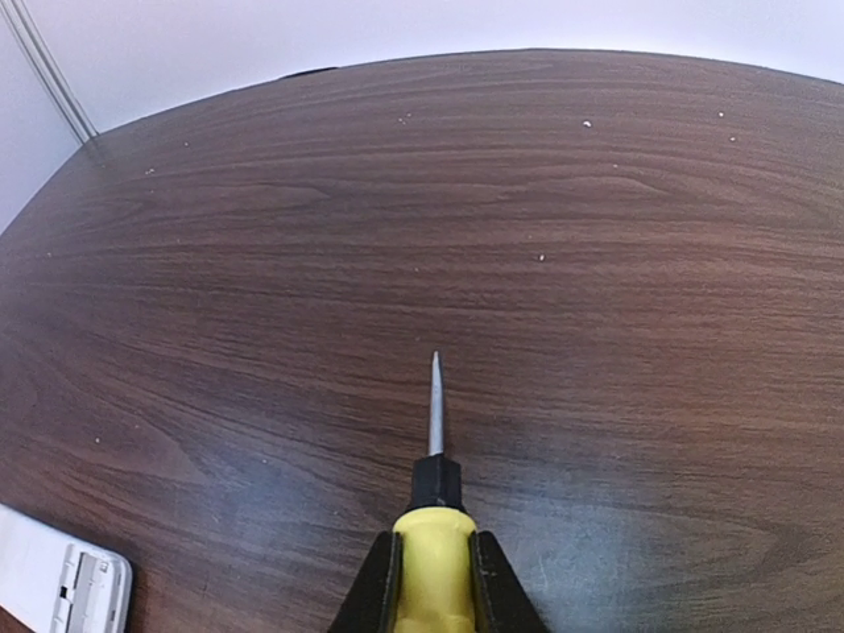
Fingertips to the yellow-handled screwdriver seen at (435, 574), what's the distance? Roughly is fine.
2 centimeters
